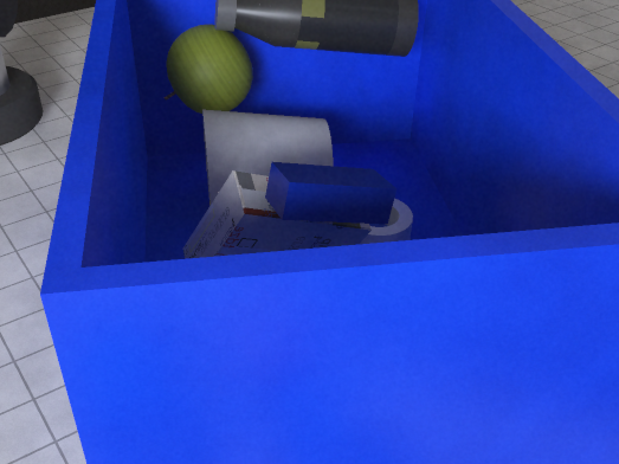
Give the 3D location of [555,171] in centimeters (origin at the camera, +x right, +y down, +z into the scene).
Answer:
(13.3, -3.3, 40.0)

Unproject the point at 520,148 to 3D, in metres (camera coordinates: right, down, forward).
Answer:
(0.126, -0.050, 0.441)

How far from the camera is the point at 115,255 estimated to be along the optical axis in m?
0.346

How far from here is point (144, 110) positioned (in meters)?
0.601

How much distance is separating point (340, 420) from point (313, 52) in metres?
0.371

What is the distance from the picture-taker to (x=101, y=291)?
239mm

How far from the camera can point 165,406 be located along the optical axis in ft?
0.913

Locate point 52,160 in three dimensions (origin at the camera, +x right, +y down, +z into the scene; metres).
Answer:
(-0.224, -0.063, 0.625)

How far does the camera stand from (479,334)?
0.282 m

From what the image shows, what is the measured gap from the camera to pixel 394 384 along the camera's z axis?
292 mm

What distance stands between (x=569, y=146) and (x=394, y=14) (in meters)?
0.195

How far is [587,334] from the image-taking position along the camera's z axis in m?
0.293

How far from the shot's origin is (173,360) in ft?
0.866

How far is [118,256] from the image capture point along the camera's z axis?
359 mm
